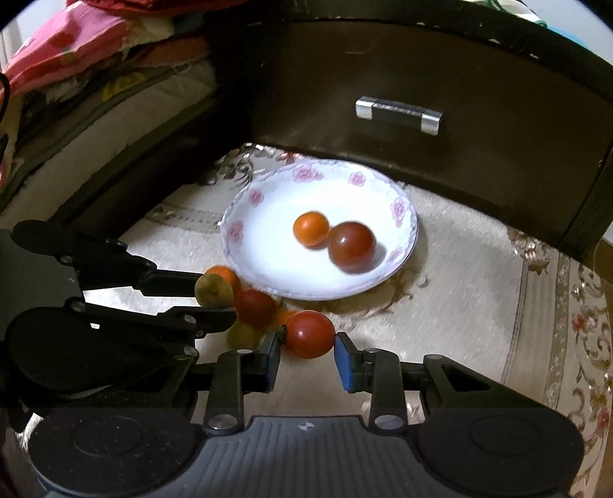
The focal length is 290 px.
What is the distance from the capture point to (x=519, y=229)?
26.5 centimetres

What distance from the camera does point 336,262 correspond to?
23.4 cm

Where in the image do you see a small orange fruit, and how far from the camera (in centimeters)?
(311, 229), 25.2 centimeters

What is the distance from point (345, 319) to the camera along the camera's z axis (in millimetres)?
227

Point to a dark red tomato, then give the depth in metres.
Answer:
(353, 246), 0.224 metres

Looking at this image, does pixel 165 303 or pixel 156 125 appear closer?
pixel 165 303

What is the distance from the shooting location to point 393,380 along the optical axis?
0.246 feet

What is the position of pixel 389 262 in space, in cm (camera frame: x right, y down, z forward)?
(6.8, -0.6, 23.0)

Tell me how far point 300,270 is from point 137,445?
0.22m

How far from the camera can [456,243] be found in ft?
0.85

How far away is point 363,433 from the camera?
0.173ft

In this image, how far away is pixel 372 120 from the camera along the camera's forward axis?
0.927 ft

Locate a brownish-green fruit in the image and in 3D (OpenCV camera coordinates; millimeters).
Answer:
[213, 290], at (-64, 14, 183)

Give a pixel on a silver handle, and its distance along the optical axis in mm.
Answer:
[399,114], 245 mm

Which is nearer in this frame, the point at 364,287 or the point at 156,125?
the point at 364,287

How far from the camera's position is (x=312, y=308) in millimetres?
236

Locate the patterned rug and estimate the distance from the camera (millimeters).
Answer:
[479, 307], 216 millimeters

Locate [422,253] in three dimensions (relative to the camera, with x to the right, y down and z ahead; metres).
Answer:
(0.110, -0.016, 0.258)

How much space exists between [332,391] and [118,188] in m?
0.34

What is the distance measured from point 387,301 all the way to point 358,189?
135 millimetres

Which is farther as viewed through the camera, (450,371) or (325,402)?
(325,402)

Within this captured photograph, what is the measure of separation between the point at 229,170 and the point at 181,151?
0.08 m
